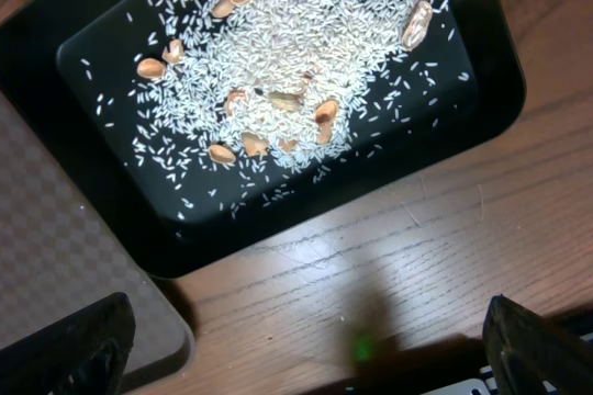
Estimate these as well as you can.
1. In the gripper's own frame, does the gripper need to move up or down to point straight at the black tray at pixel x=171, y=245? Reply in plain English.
To aim directly at the black tray at pixel x=171, y=245, the end effector must shift, in its own frame, down.
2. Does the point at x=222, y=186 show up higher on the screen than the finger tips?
Yes.
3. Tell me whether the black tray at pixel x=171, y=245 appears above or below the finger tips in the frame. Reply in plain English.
The black tray at pixel x=171, y=245 appears above the finger tips in the frame.
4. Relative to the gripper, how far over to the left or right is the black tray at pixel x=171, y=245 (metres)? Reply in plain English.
Taken left-right from the claw, the black tray at pixel x=171, y=245 is located 0.106 m left.
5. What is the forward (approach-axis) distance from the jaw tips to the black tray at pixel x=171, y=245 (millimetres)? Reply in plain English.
The forward offset of the black tray at pixel x=171, y=245 from the gripper's fingertips along the tool axis is 168 mm.
